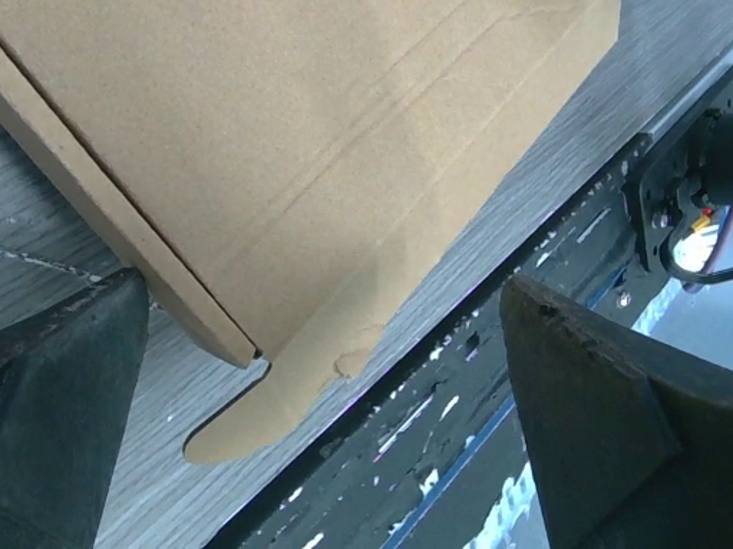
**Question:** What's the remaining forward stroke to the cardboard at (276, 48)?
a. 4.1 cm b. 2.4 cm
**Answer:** a

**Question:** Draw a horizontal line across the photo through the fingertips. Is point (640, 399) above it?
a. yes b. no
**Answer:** b

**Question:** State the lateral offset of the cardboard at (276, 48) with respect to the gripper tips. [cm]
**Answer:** Left 1.1 cm.

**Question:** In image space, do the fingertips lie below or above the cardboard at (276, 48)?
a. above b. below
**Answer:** b

